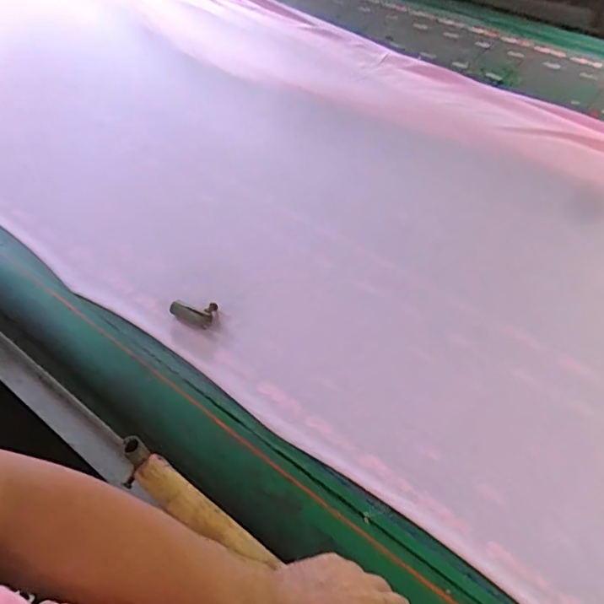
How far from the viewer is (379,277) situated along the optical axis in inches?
27.81

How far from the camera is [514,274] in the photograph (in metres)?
0.693

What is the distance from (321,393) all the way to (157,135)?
1.024m

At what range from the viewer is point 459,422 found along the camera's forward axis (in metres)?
0.590

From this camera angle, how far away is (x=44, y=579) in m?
0.350

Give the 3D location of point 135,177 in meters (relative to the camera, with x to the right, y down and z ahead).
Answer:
(-0.471, -0.351, 1.425)

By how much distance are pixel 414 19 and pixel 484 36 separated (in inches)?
7.02

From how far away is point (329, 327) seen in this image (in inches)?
26.23

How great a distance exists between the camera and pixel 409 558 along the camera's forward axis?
51.0 cm

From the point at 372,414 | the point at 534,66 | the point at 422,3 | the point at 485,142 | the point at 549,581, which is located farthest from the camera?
the point at 422,3

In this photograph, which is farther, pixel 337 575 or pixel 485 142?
pixel 485 142

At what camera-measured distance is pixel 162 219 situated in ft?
4.037

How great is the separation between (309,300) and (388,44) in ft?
2.231

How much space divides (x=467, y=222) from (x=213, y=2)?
2.597ft

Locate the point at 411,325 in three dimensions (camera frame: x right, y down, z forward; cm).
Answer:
(14.3, 3.0, 65.9)

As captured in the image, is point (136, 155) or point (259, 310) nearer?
point (259, 310)

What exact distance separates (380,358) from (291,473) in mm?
178

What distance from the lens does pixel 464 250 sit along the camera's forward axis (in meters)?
0.714

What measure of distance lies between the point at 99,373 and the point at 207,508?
25.0 centimetres

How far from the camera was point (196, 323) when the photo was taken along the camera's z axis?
2.252ft

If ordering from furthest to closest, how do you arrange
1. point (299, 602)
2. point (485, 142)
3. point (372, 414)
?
1. point (485, 142)
2. point (372, 414)
3. point (299, 602)

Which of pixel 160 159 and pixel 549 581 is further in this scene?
pixel 160 159

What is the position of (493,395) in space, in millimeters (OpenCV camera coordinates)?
(230, 112, 603)
